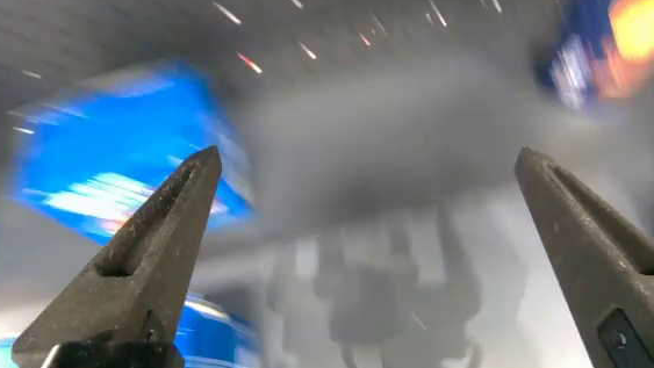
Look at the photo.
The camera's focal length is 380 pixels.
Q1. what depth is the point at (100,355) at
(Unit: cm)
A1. 6.5 cm.

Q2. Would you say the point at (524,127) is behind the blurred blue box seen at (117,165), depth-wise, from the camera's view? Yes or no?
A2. Yes.

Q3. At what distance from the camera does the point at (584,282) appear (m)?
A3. 0.085 m.

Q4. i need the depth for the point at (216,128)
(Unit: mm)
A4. 253 mm.

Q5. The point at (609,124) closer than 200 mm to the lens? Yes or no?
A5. No.

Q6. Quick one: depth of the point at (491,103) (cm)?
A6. 31.8 cm.

